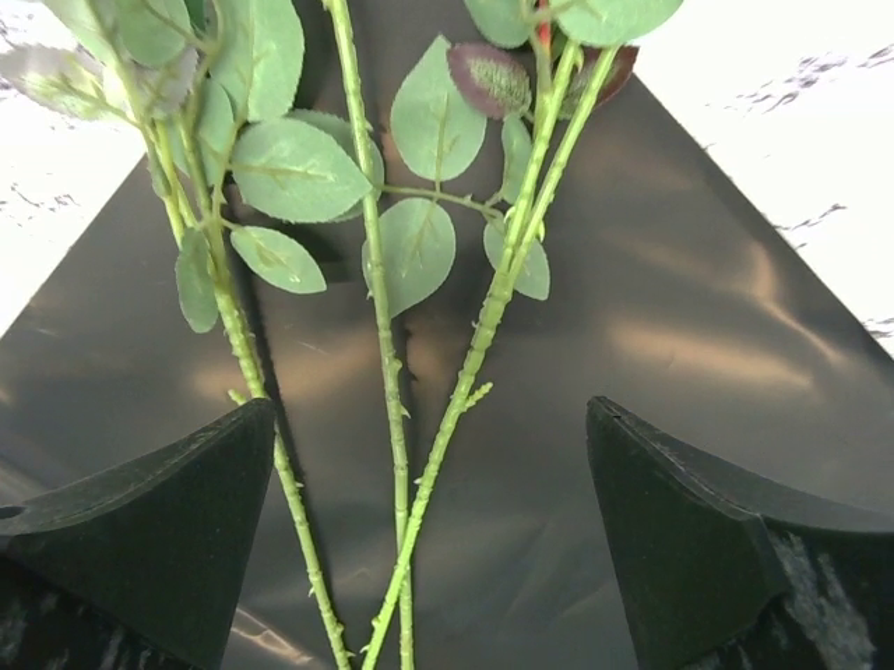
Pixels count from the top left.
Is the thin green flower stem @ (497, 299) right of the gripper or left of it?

From what I can see, right.

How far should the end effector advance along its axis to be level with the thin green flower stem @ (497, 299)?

4.4 centimetres ahead.

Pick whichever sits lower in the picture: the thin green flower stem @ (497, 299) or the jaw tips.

In the picture, the jaw tips appear lower than the thin green flower stem @ (497, 299).

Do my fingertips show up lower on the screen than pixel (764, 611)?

No.

